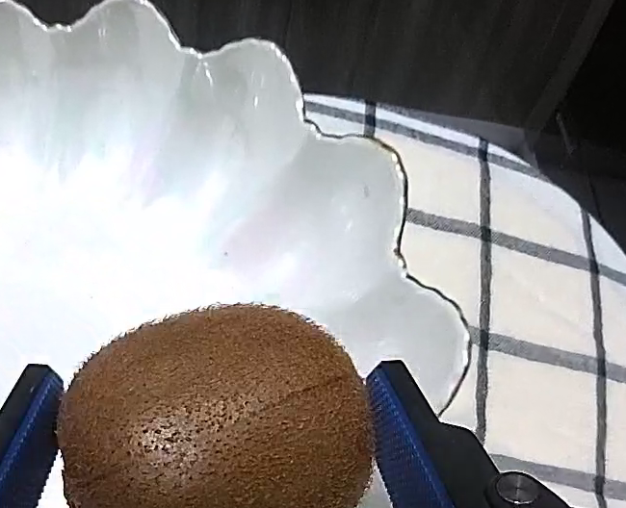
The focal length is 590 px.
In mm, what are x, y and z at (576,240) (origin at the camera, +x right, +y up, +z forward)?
(139, 5, 290)

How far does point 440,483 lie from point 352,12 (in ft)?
2.425

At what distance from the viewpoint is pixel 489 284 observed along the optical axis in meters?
0.266

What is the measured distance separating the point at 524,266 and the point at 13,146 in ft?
0.793

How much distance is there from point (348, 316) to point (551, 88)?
2.467 feet

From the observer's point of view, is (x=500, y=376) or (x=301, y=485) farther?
(x=500, y=376)

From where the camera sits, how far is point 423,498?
0.084m

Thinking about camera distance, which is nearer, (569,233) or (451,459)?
(451,459)

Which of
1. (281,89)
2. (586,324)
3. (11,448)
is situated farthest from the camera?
(586,324)

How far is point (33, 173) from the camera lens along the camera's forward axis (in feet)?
0.777

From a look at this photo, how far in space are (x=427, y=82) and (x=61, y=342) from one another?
0.735 m

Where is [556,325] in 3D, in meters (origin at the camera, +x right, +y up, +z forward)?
(0.115, -0.034, 0.261)

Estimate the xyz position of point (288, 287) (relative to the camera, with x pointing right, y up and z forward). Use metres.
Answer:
(-0.009, -0.012, 0.220)

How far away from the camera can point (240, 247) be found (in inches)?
9.13

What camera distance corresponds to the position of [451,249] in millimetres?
271

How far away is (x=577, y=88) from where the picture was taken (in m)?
0.755

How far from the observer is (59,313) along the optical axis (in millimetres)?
219

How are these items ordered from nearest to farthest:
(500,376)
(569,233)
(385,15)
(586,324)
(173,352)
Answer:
1. (173,352)
2. (500,376)
3. (586,324)
4. (569,233)
5. (385,15)

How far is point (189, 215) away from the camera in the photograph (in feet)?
0.783

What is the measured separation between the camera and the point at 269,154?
22.3 centimetres

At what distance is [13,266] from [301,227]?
120 millimetres

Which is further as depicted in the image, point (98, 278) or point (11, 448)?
point (98, 278)

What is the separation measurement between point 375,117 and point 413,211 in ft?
0.197
